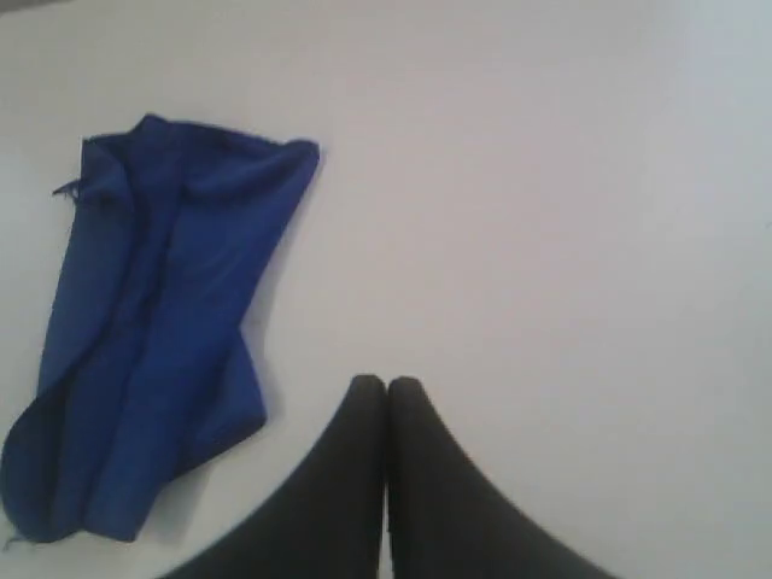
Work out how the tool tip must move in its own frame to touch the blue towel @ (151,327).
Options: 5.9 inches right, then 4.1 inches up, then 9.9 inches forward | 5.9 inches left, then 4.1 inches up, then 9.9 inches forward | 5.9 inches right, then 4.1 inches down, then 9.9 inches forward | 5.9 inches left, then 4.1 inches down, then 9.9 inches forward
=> 5.9 inches left, then 4.1 inches down, then 9.9 inches forward
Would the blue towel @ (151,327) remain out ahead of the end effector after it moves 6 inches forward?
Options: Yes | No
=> Yes
